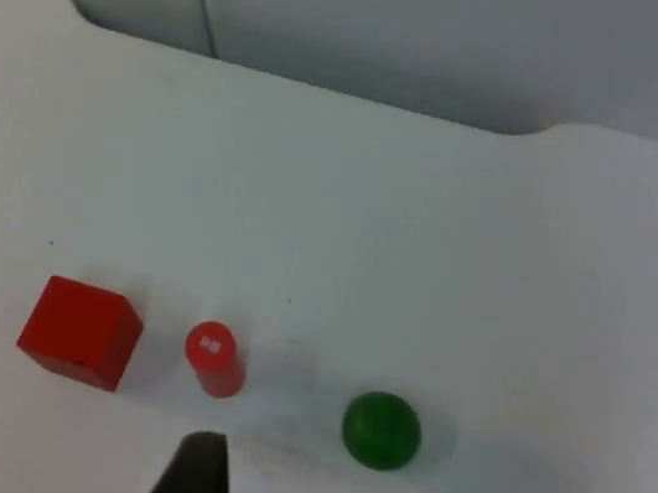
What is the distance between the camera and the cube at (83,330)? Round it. approx. 0.44 metres
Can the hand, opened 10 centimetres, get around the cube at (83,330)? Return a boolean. true
